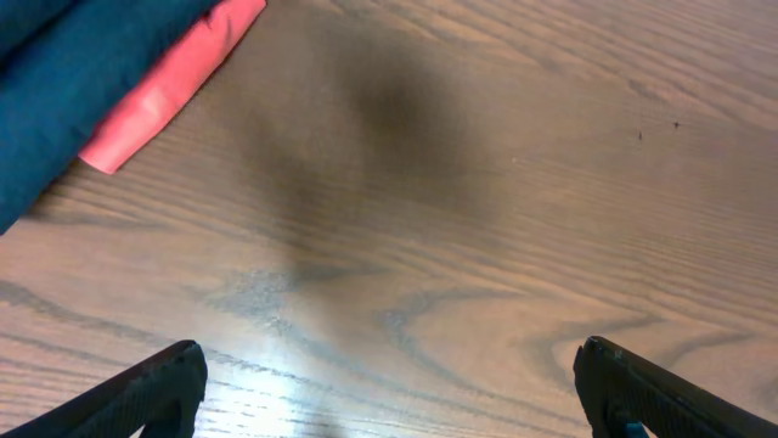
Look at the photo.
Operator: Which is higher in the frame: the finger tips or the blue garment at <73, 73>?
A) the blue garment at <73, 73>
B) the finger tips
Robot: A
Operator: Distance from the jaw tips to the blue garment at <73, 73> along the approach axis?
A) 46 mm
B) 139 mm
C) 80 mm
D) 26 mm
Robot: B
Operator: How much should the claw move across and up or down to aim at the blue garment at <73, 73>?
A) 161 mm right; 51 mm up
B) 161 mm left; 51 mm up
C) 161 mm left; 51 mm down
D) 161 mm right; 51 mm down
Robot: B
